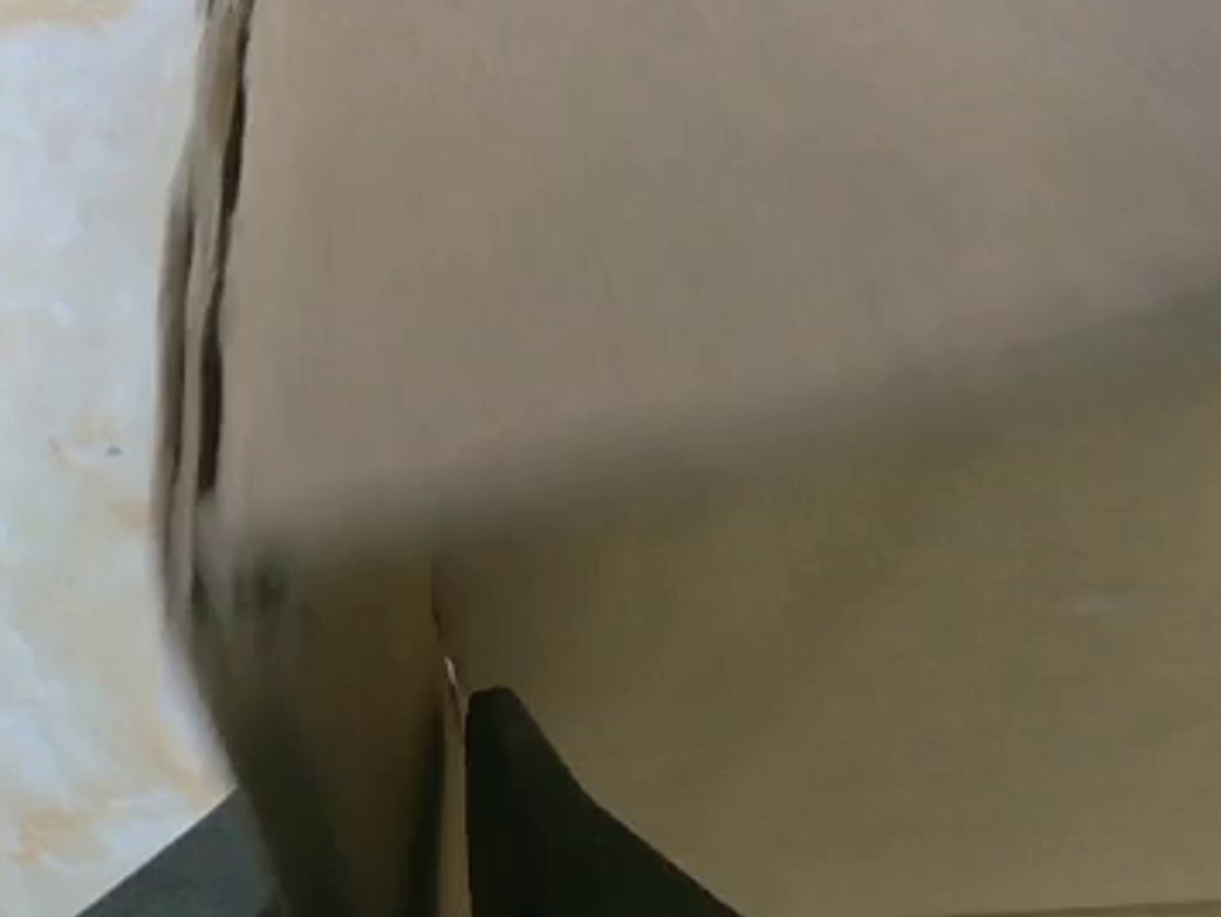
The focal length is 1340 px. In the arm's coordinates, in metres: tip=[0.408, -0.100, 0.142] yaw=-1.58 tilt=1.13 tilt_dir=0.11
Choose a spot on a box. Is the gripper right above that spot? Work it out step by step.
Box: pixel (689, 367)
Going straight down, the gripper lands at: (588, 790)
Gap right in the picture ~ 0.034 m
Gap up in the picture ~ 0.013 m
Picture right, in the arm's axes = (cos(yaw), sin(yaw)) = (cos(-1.58), sin(-1.58)) = (-0.009, -1.000)
Picture up, in the arm's axes = (-sin(yaw), cos(yaw)) = (1.000, -0.009)
Move = gap right * picture right + gap up * picture up = 0.034 * (-0.009, -1.000) + 0.013 * (1.000, -0.009) = (0.013, -0.034) m
Target = tip + move = (0.408, -0.100) + (0.013, -0.034) = (0.421, -0.134) m
Distance to move = sqrt(0.013**2 + (-0.034)**2) = 0.036 m
Lined up (within 0.02 m)? 0.036 >= 0.02, so no
